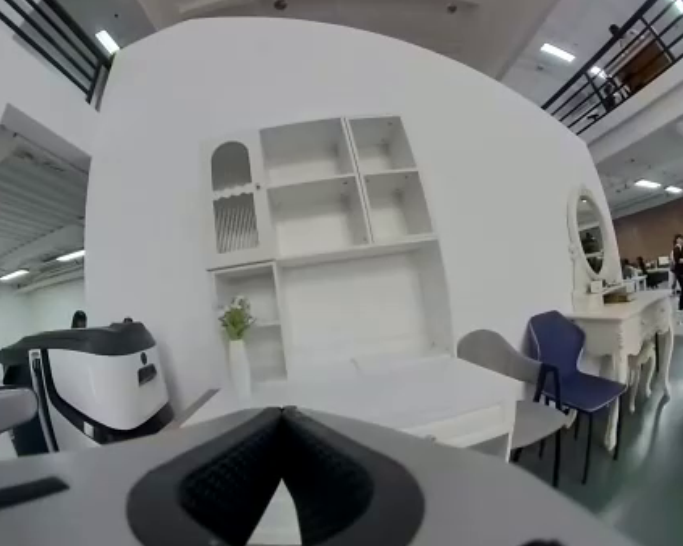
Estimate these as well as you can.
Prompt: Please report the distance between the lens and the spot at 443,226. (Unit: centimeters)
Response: The spot at 443,226 sits about 131.8 centimeters away.

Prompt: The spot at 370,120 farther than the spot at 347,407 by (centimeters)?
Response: Just about 46.8 centimeters.

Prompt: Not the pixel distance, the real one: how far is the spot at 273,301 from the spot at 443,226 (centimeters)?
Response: Somewhere around 97.0 centimeters.

